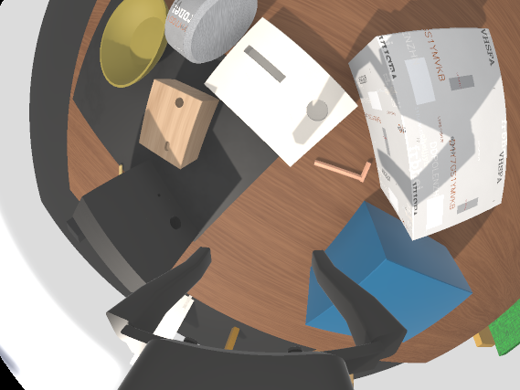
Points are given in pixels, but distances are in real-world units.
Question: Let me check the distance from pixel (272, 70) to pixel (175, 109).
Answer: About 10.4 cm.

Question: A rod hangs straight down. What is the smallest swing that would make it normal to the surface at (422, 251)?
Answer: About 90 degrees.

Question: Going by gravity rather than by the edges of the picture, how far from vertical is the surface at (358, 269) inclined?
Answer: About 0 degrees.

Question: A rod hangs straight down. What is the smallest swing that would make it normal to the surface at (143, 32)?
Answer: About 0 degrees.

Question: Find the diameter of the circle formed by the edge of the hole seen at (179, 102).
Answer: About 1.1 cm.

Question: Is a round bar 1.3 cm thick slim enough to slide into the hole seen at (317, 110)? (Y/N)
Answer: Y.

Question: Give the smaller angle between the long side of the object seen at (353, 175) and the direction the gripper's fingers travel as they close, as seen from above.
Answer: About 14 degrees.

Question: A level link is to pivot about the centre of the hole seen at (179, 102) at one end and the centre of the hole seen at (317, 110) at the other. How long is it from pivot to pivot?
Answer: About 13.2 cm.

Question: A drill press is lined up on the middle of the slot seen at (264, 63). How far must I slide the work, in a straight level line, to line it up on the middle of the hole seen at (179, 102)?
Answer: About 8.9 cm.

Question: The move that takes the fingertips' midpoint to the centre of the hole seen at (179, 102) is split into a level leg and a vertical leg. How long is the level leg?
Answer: About 14.8 cm.

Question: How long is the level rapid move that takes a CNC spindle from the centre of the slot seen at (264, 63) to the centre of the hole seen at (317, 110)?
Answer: About 6.5 cm.

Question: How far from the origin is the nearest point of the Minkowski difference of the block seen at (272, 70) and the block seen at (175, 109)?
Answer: About 0.8 cm.

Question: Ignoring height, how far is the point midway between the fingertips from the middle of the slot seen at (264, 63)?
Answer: About 14.5 cm.

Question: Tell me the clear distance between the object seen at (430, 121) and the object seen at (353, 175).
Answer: About 0.6 cm.

